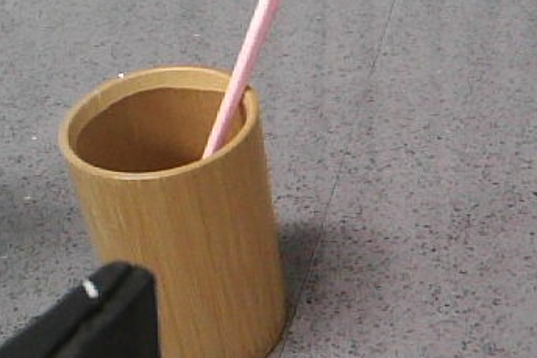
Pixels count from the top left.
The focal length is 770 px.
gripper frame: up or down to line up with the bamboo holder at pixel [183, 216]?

To aim directly at the bamboo holder at pixel [183, 216], the end effector must shift, in its own frame, down.

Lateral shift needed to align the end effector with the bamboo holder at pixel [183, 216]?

For the bamboo holder at pixel [183, 216]: 0.074 m left.

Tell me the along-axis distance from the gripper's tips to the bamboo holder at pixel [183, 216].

Something like 0.172 m.

